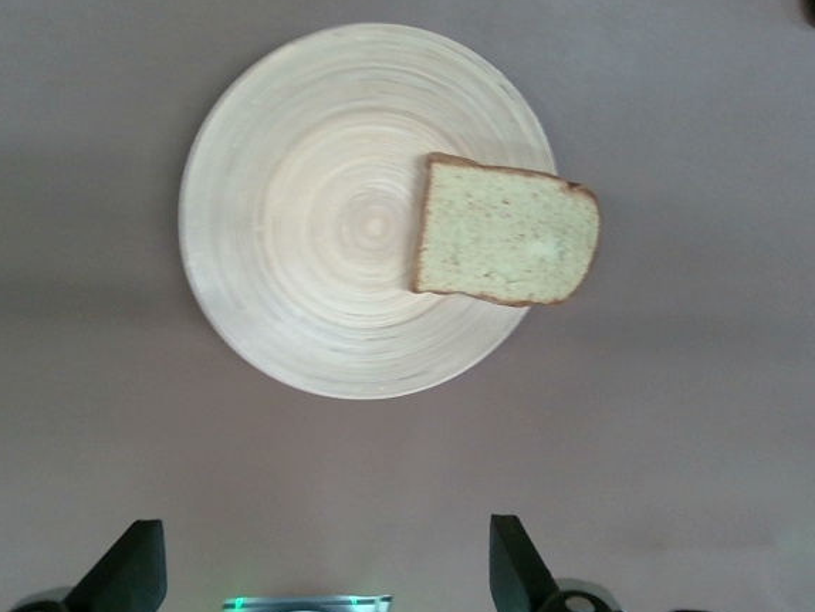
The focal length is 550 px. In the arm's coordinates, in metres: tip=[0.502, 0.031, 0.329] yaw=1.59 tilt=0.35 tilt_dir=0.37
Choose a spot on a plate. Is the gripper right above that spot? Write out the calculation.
Plate: pixel (301, 182)
Where the gripper would land: (302, 238)
Offset right in the image ≈ 0.003 m
Offset up in the image ≈ 0.046 m
Image right, in the arm's axes = (cos(yaw), sin(yaw)) = (cos(1.59), sin(1.59)) = (-0.019, 1.000)
Image up, in the arm's axes = (-sin(yaw), cos(yaw)) = (-1.000, -0.019)
Move = offset right × image right + offset up × image up = 0.003 × (-0.019, 1.000) + 0.046 × (-1.000, -0.019) = (-0.046, 0.002) m
New position = tip + move = (0.502, 0.031) + (-0.046, 0.002) = (0.456, 0.033) m
Length of the move = √((-0.046)² + 0.002²) = 0.046 m
Lined up (within 0.02 m)? 0.046 ≥ 0.02, so no
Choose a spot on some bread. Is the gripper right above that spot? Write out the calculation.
Bread: pixel (510, 235)
Where the gripper would land: (302, 238)
Offset right in the image ≈ 0.166 m
Offset up in the image ≈ 0.005 m
Image right, in the arm's axes = (cos(yaw), sin(yaw)) = (cos(1.59), sin(1.59)) = (-0.019, 1.000)
Image up, in the arm's axes = (-sin(yaw), cos(yaw)) = (-1.000, -0.019)
Move = offset right × image right + offset up × image up = 0.166 × (-0.019, 1.000) + 0.005 × (-1.000, -0.019) = (-0.008, 0.166) m
New position = tip + move = (0.502, 0.031) + (-0.008, 0.166) = (0.494, 0.197) m
Length of the move = √((-0.008)² + 0.166²) = 0.166 m
Lined up (within 0.02 m)? 0.166 ≥ 0.02, so no
